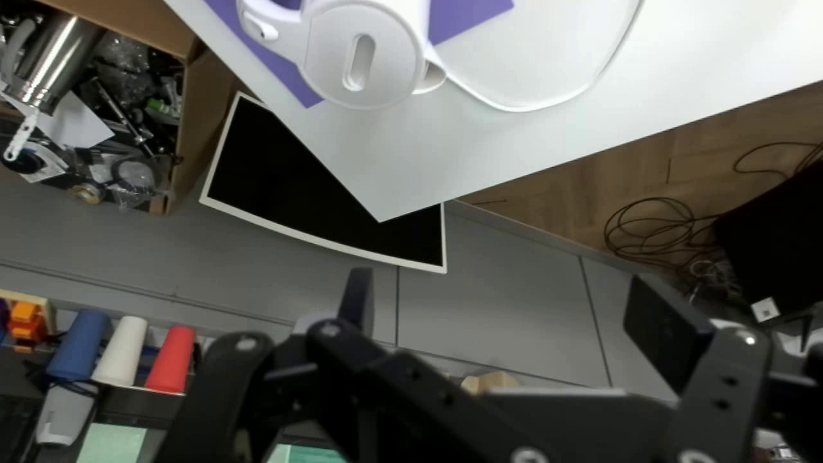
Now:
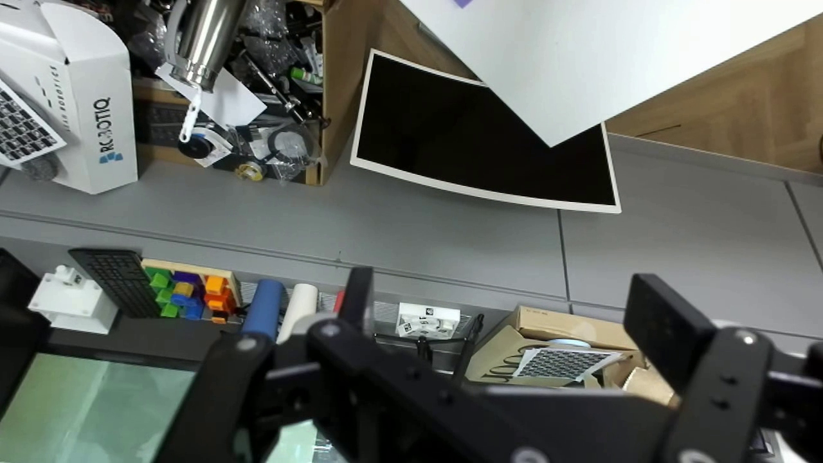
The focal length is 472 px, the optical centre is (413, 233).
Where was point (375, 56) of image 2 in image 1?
[241, 100]
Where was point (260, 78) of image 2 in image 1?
[110, 107]
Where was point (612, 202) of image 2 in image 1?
[440, 263]
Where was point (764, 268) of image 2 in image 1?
[555, 327]
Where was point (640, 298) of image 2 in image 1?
on the gripper
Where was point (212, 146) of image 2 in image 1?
[43, 163]
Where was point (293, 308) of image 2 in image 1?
[117, 340]
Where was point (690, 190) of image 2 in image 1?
[508, 256]
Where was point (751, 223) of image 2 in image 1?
[550, 289]
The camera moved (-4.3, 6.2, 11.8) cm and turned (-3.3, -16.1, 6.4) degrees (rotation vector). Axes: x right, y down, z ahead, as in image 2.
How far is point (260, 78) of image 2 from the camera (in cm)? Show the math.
In image 1: (110, 107)
Lens distortion: small
Without the rotation = (110, 107) rotated by (3.3, 16.1, -6.4) degrees = (258, 119)
Shift in y = 119 - 78 = 41 px
Pixels from centre = 119 - 233 = -114 px
Depth = (focal length · move down - pixels from centre · move ahead) / shift = (472 · 6.2 - (-114) · 11.8) / 41 = (2926.4 - (-1345.2)) / 41 = 4271.6 / 41 = 104.2 cm
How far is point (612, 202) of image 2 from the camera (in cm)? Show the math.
In image 1: (440, 263)
Lens distortion: small
Without the rotation = (440, 263) rotated by (3.3, 16.1, -6.4) degrees = (580, 225)
Shift in x = 580 - 612 = -32 px
Pixels from centre = 580 - 413 = 167 px
Depth = (focal length · move right - pixels from centre · move ahead) / shift = (472 · (-4.3) - 167 · 11.8) / (-32) = (-2029.6 - 1970.6) / (-32) = -4000.2 / (-32) = 125.0 cm
